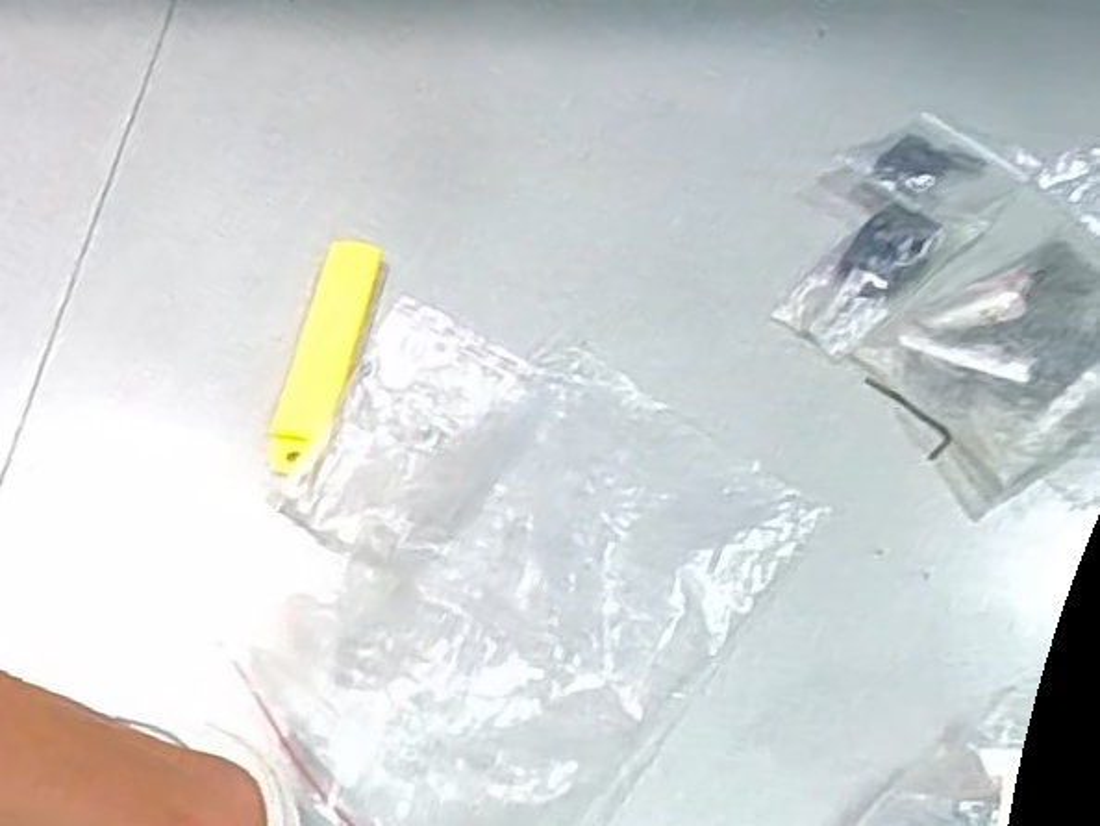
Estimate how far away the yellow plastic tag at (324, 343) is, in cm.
51.3
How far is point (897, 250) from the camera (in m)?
0.549
